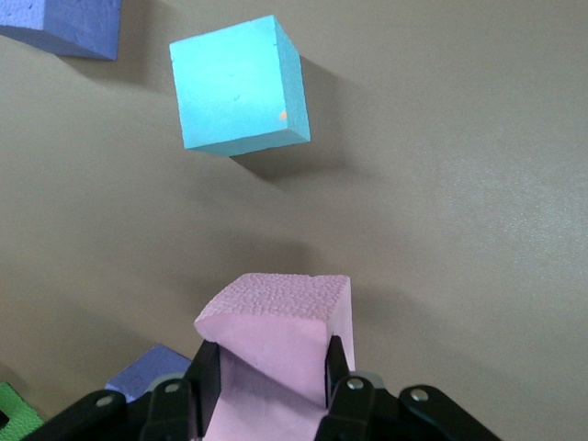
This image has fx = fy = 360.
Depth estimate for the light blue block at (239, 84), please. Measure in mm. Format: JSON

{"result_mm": 187}

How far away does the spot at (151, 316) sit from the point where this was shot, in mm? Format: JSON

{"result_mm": 284}

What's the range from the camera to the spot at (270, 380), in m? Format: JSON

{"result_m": 0.141}

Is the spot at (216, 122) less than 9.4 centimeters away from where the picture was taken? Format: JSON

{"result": false}

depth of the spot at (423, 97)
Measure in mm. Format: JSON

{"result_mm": 221}

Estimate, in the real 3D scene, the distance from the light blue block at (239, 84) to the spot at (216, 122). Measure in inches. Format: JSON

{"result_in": 0.9}

